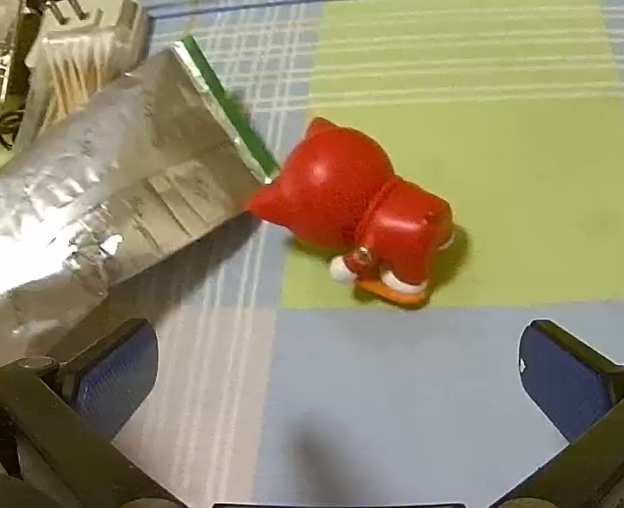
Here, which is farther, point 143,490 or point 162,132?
point 162,132

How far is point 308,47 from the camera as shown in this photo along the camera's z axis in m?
0.31

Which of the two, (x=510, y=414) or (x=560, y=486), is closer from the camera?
(x=560, y=486)

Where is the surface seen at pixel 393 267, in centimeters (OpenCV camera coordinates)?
(2.8, 0.5, 22.4)

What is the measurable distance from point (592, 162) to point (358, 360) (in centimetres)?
12.4

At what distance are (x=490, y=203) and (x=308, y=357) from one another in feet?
0.30

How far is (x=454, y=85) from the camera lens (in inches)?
10.90

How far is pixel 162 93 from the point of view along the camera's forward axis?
256 mm

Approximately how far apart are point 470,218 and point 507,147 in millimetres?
37

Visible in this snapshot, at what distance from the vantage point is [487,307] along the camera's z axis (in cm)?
22.7

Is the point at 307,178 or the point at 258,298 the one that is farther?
the point at 258,298

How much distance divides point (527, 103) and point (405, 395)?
0.451 feet

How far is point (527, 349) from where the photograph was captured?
0.12m

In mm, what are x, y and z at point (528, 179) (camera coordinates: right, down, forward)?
(87, -29, 248)

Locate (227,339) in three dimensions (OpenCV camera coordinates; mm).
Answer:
(-32, 33, 242)

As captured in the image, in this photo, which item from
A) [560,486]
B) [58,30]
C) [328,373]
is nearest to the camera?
[560,486]

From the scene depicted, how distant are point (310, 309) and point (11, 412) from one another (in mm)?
166

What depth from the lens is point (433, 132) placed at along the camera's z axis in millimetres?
268

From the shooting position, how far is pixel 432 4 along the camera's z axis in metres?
0.30

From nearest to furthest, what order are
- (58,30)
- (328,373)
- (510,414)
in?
1. (510,414)
2. (328,373)
3. (58,30)

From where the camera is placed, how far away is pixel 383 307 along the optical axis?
0.23 metres

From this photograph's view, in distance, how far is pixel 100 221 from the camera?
0.23 meters

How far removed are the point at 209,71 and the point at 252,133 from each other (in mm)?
34
